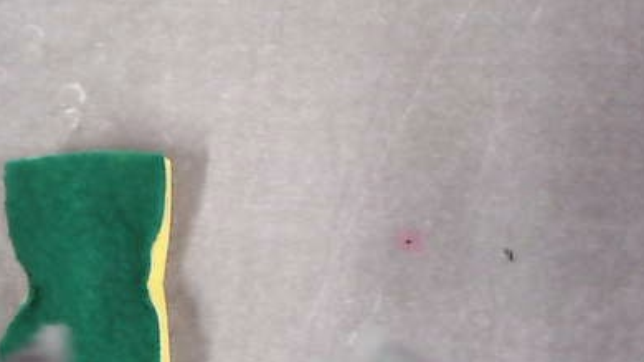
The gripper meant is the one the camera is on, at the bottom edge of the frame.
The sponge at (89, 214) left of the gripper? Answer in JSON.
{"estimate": true}
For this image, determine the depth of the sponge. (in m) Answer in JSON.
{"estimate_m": 0.288}
